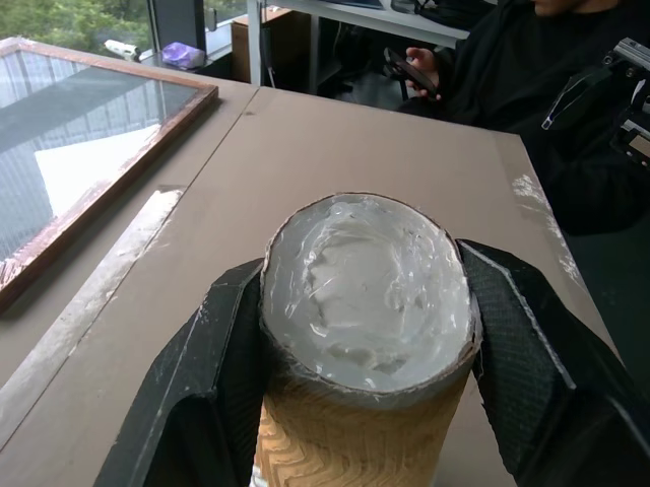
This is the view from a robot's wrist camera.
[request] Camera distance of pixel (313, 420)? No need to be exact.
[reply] 8 centimetres.
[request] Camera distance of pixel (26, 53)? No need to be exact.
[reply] 55 centimetres.
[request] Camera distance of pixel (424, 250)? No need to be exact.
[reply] 9 centimetres.
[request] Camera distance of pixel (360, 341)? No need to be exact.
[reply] 8 centimetres.
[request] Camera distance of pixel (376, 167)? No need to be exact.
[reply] 47 centimetres.
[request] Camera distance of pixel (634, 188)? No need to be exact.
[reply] 64 centimetres.
